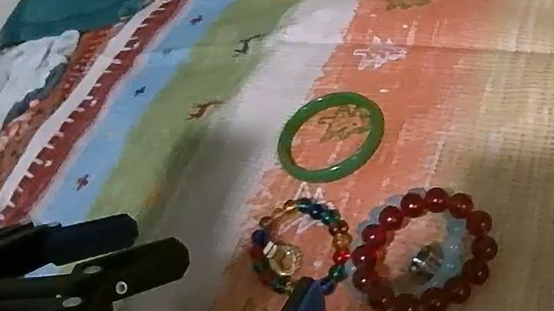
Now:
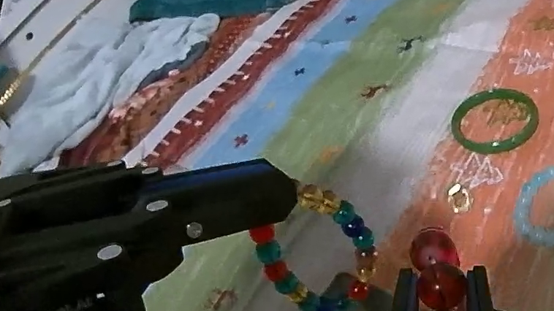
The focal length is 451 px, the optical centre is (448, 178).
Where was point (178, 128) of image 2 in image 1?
[31, 171]
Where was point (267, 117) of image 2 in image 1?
[107, 150]
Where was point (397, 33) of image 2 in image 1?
[238, 31]
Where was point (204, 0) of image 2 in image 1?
[66, 15]
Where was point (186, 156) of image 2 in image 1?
[36, 205]
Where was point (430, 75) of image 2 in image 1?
[265, 81]
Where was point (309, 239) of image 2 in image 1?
[135, 306]
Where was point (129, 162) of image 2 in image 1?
out of view
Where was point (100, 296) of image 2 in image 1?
on the gripper
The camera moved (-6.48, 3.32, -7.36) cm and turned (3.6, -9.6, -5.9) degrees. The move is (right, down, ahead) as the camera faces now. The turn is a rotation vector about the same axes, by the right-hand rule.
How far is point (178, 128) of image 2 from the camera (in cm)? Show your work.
Same point in image 1: (31, 171)
Lens distortion: too large to triangulate
Depth by eye ≈ 49.4 cm
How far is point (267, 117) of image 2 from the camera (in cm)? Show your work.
Same point in image 1: (107, 150)
Lens distortion: too large to triangulate
Depth by eye ≈ 46.6 cm
